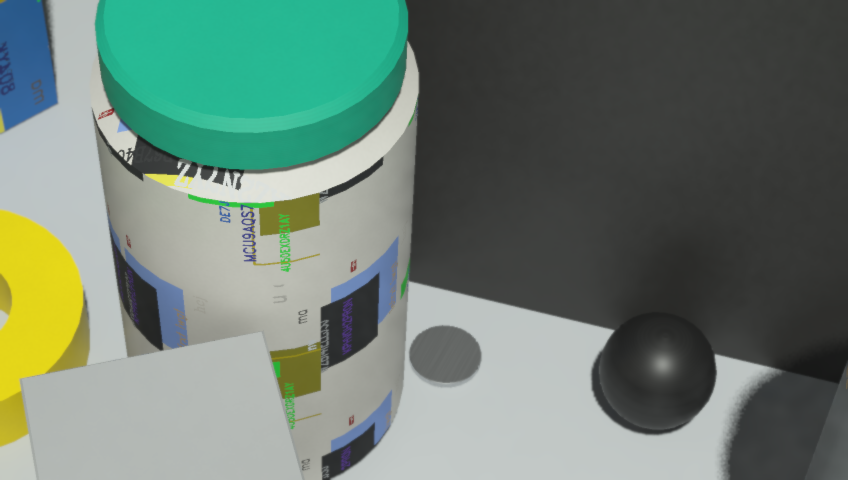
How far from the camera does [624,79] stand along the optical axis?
439mm

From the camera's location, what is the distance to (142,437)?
0.391 m

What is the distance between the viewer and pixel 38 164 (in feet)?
1.777

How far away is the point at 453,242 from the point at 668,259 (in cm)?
5.8

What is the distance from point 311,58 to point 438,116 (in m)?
0.089

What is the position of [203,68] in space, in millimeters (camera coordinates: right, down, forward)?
(-45, -35, 379)

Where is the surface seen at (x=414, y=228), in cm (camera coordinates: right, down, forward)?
(-0.3, -0.3, 50.1)

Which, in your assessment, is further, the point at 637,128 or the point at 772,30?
the point at 637,128

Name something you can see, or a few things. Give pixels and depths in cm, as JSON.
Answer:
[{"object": "ball", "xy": [657, 370], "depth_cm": 46.9}, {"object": "jar", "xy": [266, 194], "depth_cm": 38.3}]

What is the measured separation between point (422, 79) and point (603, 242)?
2.66 inches

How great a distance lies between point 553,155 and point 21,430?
0.503 ft

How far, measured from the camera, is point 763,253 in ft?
1.547

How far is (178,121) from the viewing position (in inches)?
14.64

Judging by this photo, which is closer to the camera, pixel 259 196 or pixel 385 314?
pixel 259 196

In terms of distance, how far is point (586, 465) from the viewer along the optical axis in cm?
48.3

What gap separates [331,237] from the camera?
1.308ft

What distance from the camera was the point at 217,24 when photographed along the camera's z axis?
1.269 feet

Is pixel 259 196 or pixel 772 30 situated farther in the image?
pixel 772 30
